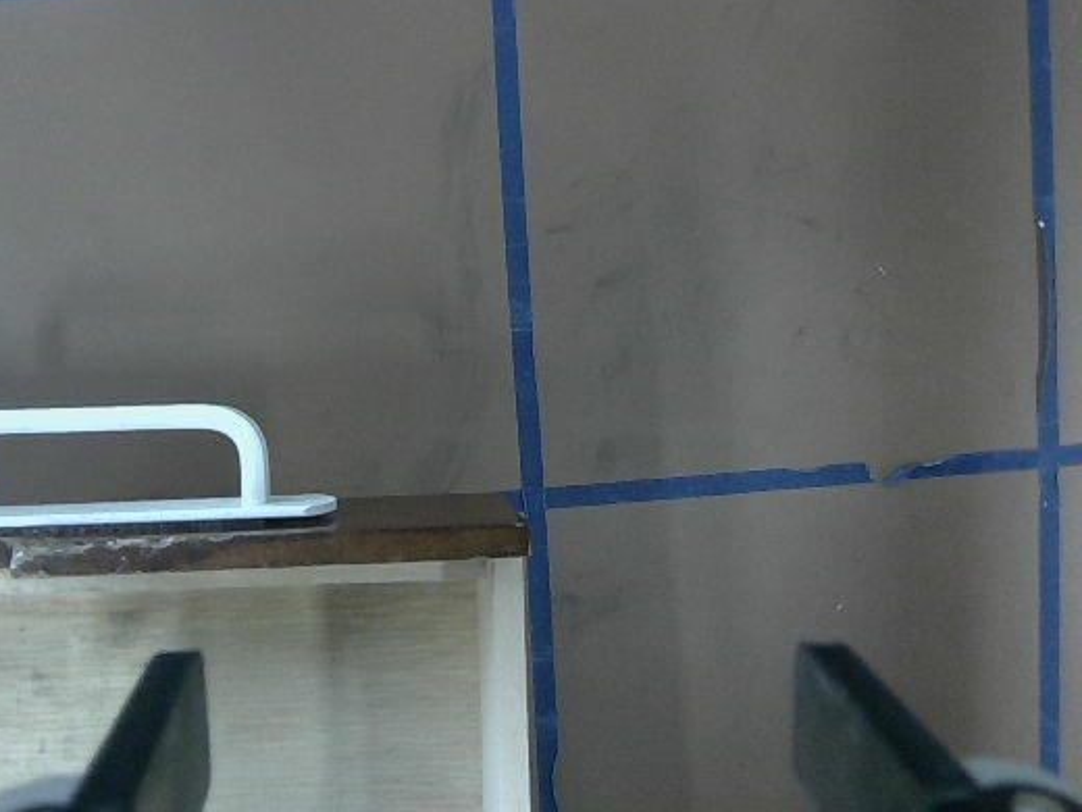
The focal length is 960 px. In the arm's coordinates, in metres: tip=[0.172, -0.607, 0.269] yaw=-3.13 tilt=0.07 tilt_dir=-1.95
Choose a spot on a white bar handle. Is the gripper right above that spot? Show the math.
White bar handle: pixel (23, 425)
Where the gripper would land: (455, 517)
Gap right in the picture ~ -0.180 m
Gap up in the picture ~ 0.005 m
Picture right, in the arm's axes = (cos(yaw), sin(yaw)) = (cos(-3.13), sin(-3.13)) = (-1.000, -0.012)
Picture up, in the arm's axes = (-sin(yaw), cos(yaw)) = (0.012, -1.000)
Move = gap right * picture right + gap up * picture up = -0.180 * (-1.000, -0.012) + 0.005 * (0.012, -1.000) = (0.180, -0.003) m
Goal = tip + move = (0.172, -0.607) + (0.180, -0.003) = (0.352, -0.610) m
Distance to move = sqrt(0.180**2 + (-0.003)**2) = 0.180 m
Lined up (within 0.02 m)? 0.180 >= 0.02, so no
